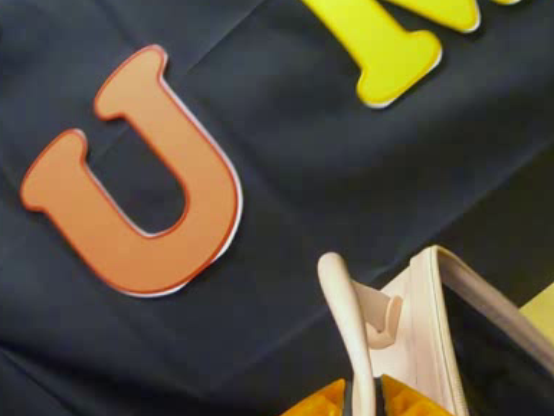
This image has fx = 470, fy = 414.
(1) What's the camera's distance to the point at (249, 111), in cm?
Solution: 49.5 centimeters.
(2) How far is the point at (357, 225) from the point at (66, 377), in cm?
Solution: 50.1 centimeters.
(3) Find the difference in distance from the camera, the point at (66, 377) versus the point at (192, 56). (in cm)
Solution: 9.3 centimeters.
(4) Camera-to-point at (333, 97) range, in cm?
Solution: 47.2 centimeters.
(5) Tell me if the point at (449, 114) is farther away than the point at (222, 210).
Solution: Nope.
